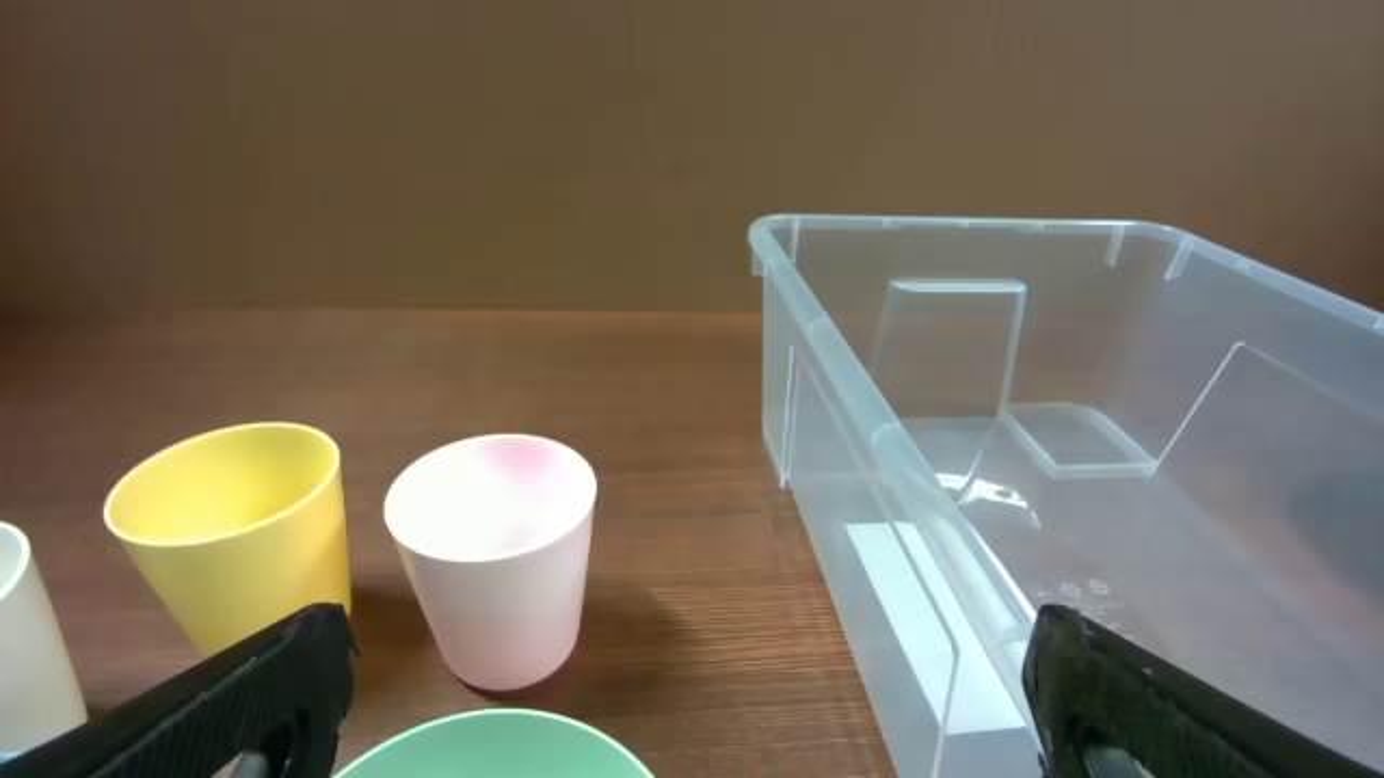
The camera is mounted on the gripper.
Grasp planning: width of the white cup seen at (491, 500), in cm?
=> Looks like 6.5 centimetres.
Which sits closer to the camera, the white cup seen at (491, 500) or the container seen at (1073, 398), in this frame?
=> The white cup is closest.
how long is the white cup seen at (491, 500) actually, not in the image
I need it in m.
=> It's 0.097 metres long.
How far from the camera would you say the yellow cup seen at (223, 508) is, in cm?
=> 29.6 centimetres from the camera.
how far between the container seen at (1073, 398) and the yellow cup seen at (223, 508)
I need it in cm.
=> Somewhere around 50.9 centimetres.
